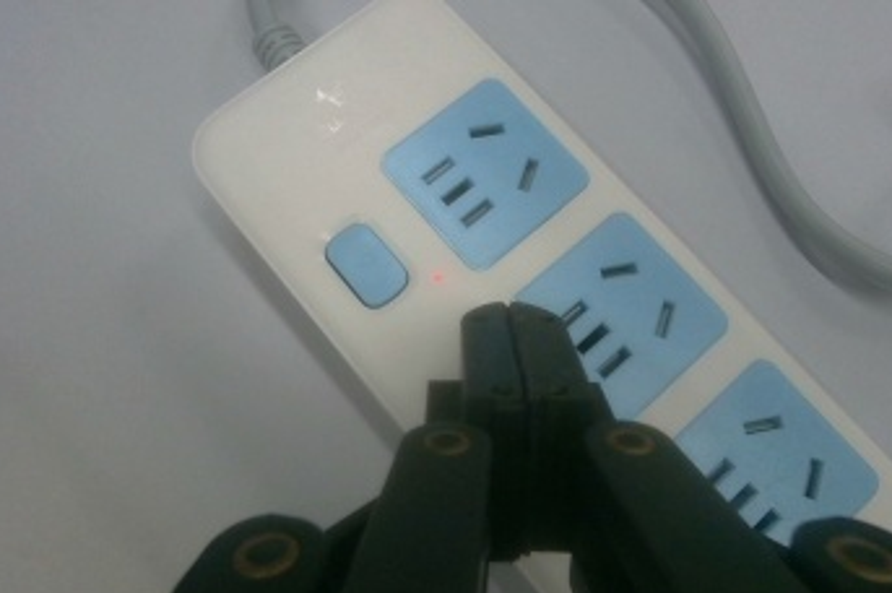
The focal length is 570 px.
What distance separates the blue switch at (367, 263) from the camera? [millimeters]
117 millimeters
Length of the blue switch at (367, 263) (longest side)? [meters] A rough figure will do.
0.02 meters
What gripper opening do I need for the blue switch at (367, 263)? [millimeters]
11 millimeters
